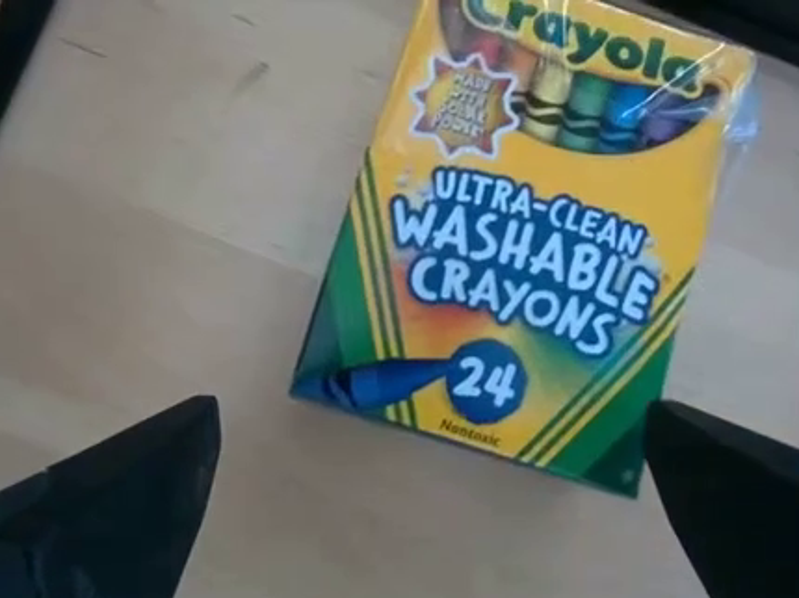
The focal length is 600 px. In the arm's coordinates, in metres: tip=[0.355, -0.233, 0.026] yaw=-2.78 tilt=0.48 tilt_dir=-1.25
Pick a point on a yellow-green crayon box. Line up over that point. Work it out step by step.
Yellow-green crayon box: pixel (528, 242)
Going straight down, the gripper lands at: (429, 434)
Gap right in the picture ≈ 0.021 m
Gap up in the picture ≈ 0.038 m
Picture right, in the arm's axes = (cos(yaw), sin(yaw)) = (cos(-2.78), sin(-2.78)) = (-0.935, -0.354)
Picture up, in the arm's axes = (-sin(yaw), cos(yaw)) = (0.354, -0.935)
Move = gap right × picture right + gap up × picture up = 0.021 × (-0.935, -0.354) + 0.038 × (0.354, -0.935) = (-0.006, -0.043) m
Target = tip + move = (0.355, -0.233) + (-0.006, -0.043) = (0.349, -0.276) m
Length of the move = √((-0.006)² + (-0.043)²) = 0.043 m
Lined up to begin with (within 0.02 m)? 0.043 ≥ 0.02, so no
